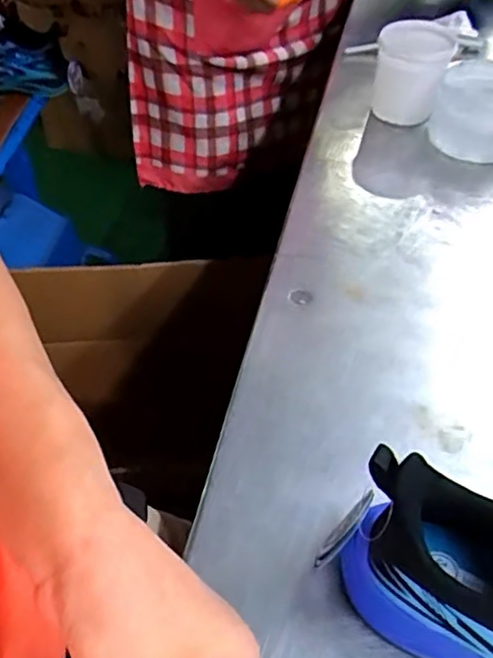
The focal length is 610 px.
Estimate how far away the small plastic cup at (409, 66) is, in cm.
65.6
